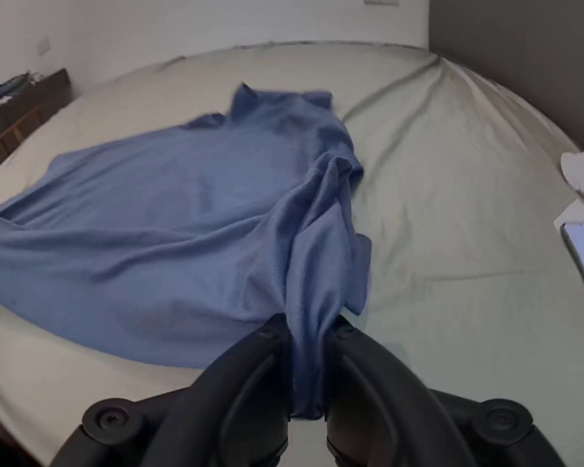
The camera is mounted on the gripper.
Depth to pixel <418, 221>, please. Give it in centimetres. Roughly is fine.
Approx. 22 centimetres.
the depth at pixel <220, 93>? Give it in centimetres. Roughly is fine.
Approx. 53 centimetres.
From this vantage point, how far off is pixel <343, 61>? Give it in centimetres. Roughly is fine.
Approx. 66 centimetres.
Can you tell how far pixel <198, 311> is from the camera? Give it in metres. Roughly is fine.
Approx. 0.17 metres.
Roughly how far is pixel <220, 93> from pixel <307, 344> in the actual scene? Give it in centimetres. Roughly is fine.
Approx. 59 centimetres.
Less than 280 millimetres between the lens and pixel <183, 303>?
Yep.
